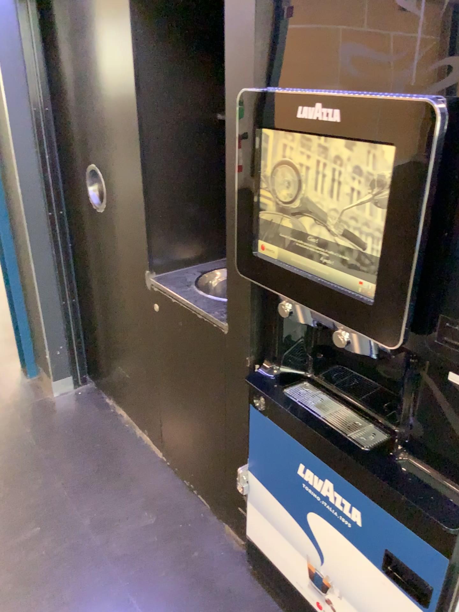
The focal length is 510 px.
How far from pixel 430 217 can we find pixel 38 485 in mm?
1895

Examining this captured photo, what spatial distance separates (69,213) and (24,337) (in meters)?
0.82

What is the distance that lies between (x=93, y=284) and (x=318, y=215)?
64.1 inches

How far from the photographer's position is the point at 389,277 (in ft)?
2.87

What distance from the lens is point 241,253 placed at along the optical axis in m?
1.29

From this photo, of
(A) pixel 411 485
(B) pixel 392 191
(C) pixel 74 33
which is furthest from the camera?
(C) pixel 74 33

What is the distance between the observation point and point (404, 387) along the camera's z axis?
3.42 ft

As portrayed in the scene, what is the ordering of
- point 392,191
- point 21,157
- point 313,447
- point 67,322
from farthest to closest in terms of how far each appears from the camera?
point 67,322 > point 21,157 > point 313,447 > point 392,191

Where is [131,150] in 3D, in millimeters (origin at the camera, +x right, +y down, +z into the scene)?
(-335, -514, 1760)

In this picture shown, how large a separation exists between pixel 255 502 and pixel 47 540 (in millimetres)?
812

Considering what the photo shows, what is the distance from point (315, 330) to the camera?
3.89 feet

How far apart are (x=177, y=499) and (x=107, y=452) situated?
426mm

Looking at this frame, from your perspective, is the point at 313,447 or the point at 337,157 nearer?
the point at 337,157

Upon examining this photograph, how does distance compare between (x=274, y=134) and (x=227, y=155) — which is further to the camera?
(x=227, y=155)

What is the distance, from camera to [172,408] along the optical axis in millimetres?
2031

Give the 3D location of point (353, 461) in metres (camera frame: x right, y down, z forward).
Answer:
(0.28, 0.36, 1.12)

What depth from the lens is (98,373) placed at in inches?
106

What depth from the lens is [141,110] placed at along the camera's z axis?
66.3 inches

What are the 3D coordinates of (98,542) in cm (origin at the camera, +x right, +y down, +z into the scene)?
(-47, 87, 183)

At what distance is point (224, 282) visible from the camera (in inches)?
64.2

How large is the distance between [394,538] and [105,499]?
4.15ft

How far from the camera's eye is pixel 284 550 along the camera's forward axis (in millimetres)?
1498

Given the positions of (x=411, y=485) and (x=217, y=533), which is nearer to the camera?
(x=411, y=485)
